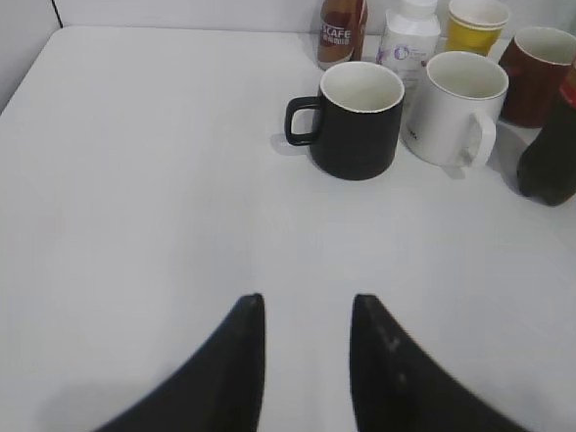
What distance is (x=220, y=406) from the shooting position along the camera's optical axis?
0.073 metres

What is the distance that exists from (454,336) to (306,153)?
23.4cm

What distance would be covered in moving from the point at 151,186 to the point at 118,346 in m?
0.162

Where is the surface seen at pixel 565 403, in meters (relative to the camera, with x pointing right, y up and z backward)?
(0.195, -0.131, -0.342)

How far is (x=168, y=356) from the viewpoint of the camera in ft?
1.165

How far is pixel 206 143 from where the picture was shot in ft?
1.673

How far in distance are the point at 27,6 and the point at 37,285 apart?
15.30 inches

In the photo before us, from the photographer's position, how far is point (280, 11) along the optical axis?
64.8 centimetres

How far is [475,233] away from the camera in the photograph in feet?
1.446

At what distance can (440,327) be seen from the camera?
377 millimetres

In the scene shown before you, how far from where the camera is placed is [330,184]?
1.564 feet

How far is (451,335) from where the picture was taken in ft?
1.224

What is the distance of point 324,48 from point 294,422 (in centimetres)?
43.4

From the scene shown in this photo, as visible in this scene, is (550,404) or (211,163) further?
(211,163)

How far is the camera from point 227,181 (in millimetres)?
473

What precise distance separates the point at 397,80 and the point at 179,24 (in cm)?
35.0

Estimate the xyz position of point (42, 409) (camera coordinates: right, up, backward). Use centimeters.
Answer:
(-16.2, -12.8, -32.9)

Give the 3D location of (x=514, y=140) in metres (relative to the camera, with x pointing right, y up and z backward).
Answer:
(0.252, 0.084, -0.532)

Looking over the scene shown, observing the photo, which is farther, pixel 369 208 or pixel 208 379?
pixel 369 208

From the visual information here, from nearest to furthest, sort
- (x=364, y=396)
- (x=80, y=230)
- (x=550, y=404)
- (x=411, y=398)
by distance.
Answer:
(x=411, y=398), (x=364, y=396), (x=550, y=404), (x=80, y=230)

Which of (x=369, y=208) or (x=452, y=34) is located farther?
(x=452, y=34)

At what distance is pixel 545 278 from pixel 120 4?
0.596 metres

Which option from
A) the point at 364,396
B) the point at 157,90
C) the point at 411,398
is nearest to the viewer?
the point at 411,398
